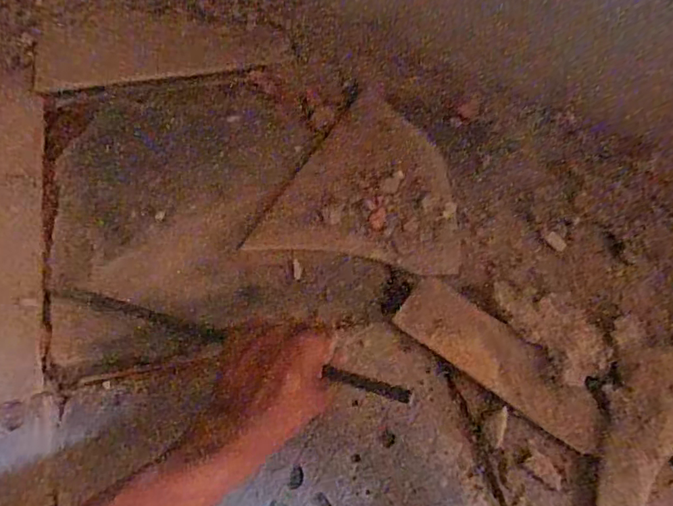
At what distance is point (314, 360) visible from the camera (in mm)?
530

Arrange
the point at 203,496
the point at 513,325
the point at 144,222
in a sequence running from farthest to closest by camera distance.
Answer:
the point at 144,222, the point at 513,325, the point at 203,496

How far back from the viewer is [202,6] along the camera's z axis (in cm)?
75.5

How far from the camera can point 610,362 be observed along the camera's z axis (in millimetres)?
515

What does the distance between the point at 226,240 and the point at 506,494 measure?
15.13 inches

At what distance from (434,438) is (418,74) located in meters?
0.467

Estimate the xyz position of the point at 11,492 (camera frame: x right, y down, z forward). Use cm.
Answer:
(-28.3, 20.8, 45.3)

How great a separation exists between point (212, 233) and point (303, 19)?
0.346 meters

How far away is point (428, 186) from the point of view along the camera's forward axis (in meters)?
0.620

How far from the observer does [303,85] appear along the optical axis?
2.298 feet

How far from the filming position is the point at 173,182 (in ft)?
2.055

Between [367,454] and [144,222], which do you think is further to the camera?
[144,222]

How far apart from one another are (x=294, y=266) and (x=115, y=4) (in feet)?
1.617

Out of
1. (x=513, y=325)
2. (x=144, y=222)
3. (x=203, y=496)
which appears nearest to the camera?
(x=203, y=496)

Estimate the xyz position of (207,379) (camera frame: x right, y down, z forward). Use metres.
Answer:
(-0.129, 0.126, 0.518)

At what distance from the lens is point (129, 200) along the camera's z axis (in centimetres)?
60.9

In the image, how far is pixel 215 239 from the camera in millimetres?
589

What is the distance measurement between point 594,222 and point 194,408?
489 mm

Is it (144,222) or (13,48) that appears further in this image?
(13,48)

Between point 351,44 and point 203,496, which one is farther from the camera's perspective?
point 351,44

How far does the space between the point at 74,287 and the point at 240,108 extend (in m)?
0.307

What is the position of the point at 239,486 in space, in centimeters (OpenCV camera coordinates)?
(-8.8, 21.3, 47.4)

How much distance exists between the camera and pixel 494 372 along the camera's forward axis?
0.524m
